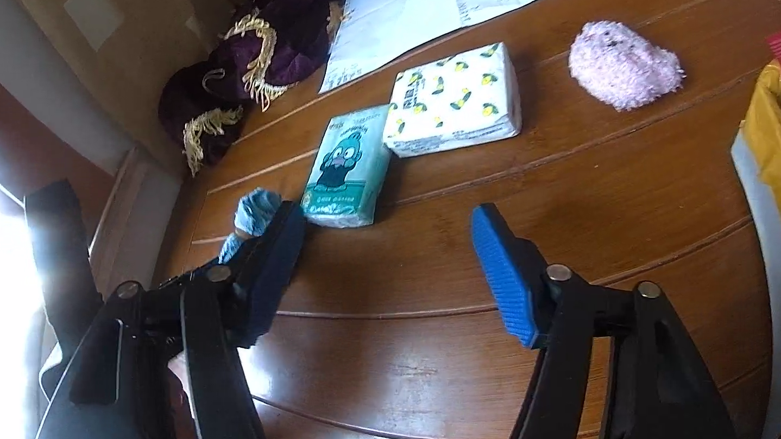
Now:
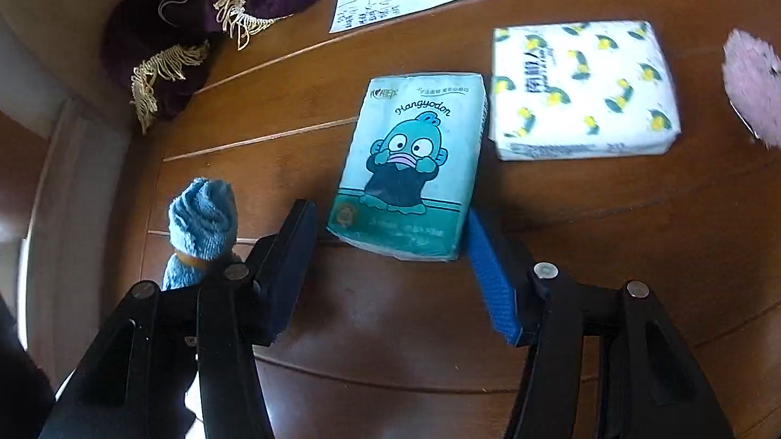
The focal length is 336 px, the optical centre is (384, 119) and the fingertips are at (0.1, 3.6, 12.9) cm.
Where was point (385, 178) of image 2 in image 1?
[328, 174]
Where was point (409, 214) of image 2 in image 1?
[337, 191]
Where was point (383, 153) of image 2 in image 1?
[329, 160]
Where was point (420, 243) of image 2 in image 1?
[341, 207]
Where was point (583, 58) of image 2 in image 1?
[442, 80]
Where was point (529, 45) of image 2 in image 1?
[412, 79]
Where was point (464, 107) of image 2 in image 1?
[375, 126]
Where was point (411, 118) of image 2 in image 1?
[347, 137]
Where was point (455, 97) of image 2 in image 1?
[372, 120]
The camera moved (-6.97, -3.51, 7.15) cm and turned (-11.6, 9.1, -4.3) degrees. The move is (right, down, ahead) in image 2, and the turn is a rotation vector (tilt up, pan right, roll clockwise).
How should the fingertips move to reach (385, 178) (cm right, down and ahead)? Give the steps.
In image 1: (328, 174)
Lens distortion: small
Corrected for the turn = (328, 174) rotated by (11.6, -9.1, 4.3) degrees = (270, 100)
Shift in x = 270 - 385 = -115 px
Pixels from centre = 270 - 384 = -114 px
Depth = (focal length * move right - pixels from centre * move ahead) / shift = (336 * (-6.97) - (-114) * 7.15) / (-115) = (-2341.92 - (-815.1)) / (-115) = -1526.82 / (-115) = 13.3 cm
Right of the camera = (x - centre x) * depth / focal length = (385 - 384) * 13.3 / 336 = 0.0 cm
Down from the camera = (y - centre y) * depth / focal length = (178 - 119) * 13.3 / 336 = 2.3 cm
From the fingertips = (right, down, depth) - fingertips = (0.0, 2.3, 13.3) - (0.1, 3.6, 12.9) = (-0.1, -1.3, 0.4) cm
Between the fingers? maybe
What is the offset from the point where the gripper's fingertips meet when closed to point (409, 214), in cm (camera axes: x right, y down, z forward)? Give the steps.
In image 1: (337, 191)
Lens distortion: small
Corrected for the turn = (337, 191) rotated by (11.6, -9.1, 4.3) degrees = (280, 117)
Shift in x = 280 - 409 = -129 px
Pixels from centre = 280 - 384 = -104 px
Depth = (focal length * move right - pixels from centre * move ahead) / shift = (336 * (-6.97) - (-104) * 7.15) / (-129) = (-2341.92 - (-743.6)) / (-129) = -1598.32 / (-129) = 12.4 cm
Right of the camera = (x - centre x) * depth / focal length = (409 - 384) * 12.4 / 336 = 0.9 cm
Down from the camera = (y - centre y) * depth / focal length = (214 - 119) * 12.4 / 336 = 3.5 cm
From the fingertips = (right, down, depth) - fingertips = (0.9, 3.5, 12.4) - (0.1, 3.6, 12.9) = (0.8, -0.1, -0.5) cm
Between the fingers? yes
